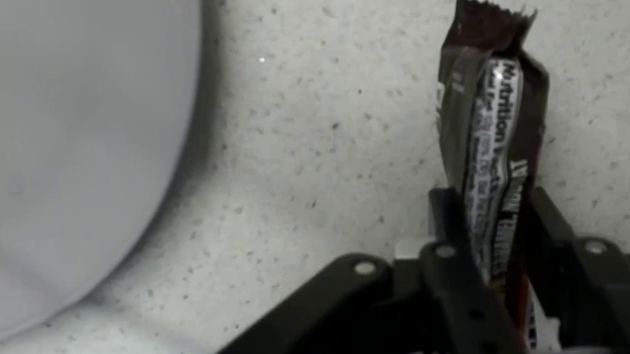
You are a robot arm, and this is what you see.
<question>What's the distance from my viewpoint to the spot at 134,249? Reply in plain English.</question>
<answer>The spot at 134,249 lies at roughly 210 mm from the camera.</answer>
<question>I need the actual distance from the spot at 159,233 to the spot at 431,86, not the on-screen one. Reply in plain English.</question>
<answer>The straight-line distance between the spot at 159,233 and the spot at 431,86 is 108 mm.</answer>
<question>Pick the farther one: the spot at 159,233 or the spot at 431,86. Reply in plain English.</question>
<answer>Between the spot at 159,233 and the spot at 431,86, the one lying at greater depth is the spot at 159,233.</answer>
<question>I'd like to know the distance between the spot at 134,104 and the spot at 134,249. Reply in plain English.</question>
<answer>Measured in 3D, the distance from the spot at 134,104 to the spot at 134,249 is 57 mm.</answer>
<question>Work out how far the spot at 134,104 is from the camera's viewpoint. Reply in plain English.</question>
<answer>The depth of the spot at 134,104 is 180 mm.</answer>
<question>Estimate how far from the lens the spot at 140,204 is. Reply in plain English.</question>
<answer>From the lens, the spot at 140,204 is about 190 mm away.</answer>
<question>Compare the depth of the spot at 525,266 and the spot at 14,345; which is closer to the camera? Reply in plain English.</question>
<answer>Of the spot at 525,266 and the spot at 14,345, nearest the camera position is the spot at 525,266.</answer>
